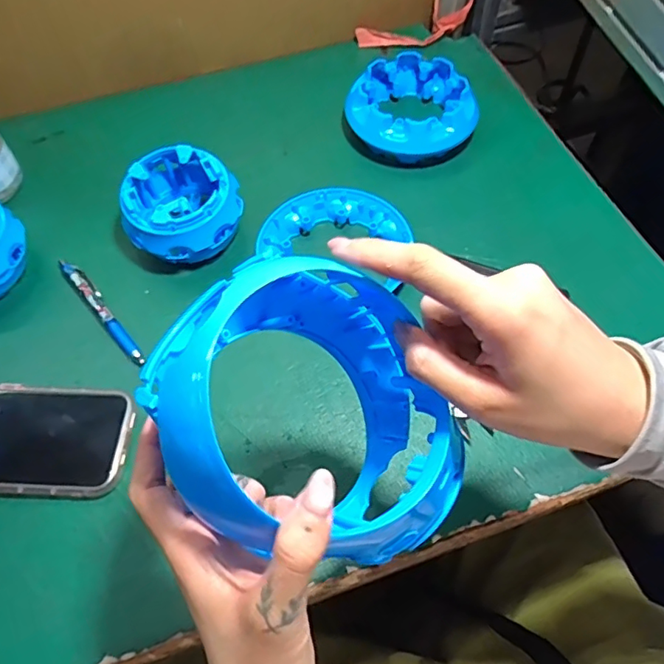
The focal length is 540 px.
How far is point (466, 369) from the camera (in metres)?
0.228

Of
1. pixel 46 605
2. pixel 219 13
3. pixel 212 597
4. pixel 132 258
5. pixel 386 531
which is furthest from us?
pixel 219 13

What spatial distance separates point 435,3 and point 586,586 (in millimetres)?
666

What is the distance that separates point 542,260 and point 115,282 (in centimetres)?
39.9

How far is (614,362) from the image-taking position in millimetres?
228

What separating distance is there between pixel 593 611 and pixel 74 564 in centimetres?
44.2

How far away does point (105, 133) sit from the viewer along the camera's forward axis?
0.593 m

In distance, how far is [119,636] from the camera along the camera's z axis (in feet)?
1.138

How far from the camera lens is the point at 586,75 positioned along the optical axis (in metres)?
0.959

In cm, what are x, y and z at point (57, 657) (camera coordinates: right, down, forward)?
(-17.5, 20.8, 34.4)

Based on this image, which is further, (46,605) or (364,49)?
(364,49)

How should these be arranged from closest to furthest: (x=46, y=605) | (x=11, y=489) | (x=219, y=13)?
1. (x=46, y=605)
2. (x=11, y=489)
3. (x=219, y=13)

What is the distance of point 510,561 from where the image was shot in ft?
1.920

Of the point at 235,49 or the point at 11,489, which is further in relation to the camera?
the point at 235,49

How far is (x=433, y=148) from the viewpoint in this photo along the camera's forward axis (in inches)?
21.33

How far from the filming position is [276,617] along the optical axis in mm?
192

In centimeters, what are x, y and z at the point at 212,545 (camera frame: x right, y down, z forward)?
(-5.0, 8.9, 22.4)

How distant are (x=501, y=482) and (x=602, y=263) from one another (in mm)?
227

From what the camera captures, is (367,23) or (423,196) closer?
(423,196)

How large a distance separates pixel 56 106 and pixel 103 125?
74 millimetres

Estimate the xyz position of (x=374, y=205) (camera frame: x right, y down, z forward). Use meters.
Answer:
(0.040, -0.121, 0.513)

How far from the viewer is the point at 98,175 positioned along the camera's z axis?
567 mm

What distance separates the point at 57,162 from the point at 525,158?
1.621ft
